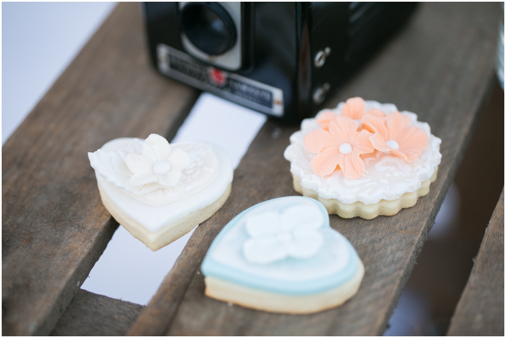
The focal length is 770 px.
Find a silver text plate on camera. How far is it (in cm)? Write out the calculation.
Position in the image: (220, 82)
Edge pixels: (157, 56), (283, 109)
Span in the image = √((283 − 157)² + (109 − 56)²) = 137 px
Actual span ≈ 7.1 cm
Depth = focal length × actual span / span in the image = 770 × 7.1 / 137 = 39.9 cm
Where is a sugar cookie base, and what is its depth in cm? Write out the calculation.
Position in the image: (284, 299)
Edge pixels: (207, 296), (356, 292)
Span in the image = √((356 − 207)² + (296 − 292)²) = 149 px
Actual span ≈ 5.9 cm
Depth = focal length × actual span / span in the image = 770 × 5.9 / 149 = 30.5 cm
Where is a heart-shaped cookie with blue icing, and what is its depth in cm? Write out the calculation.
Position in the image: (283, 260)
Edge pixels: (205, 257), (361, 262)
Span in the image = √((361 − 205)² + (262 − 257)²) = 156 px
Actual span ≈ 6.3 cm
Depth = focal length × actual span / span in the image = 770 × 6.3 / 156 = 31.1 cm
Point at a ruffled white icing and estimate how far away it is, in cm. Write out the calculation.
Position in the image: (376, 170)
Edge pixels: (290, 168), (438, 164)
Span in the image = √((438 − 290)² + (168 − 164)²) = 148 px
Actual span ≈ 6.6 cm
Depth = focal length × actual span / span in the image = 770 × 6.6 / 148 = 34.3 cm
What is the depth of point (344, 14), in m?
0.379
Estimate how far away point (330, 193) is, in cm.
33.7
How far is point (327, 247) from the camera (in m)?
0.313
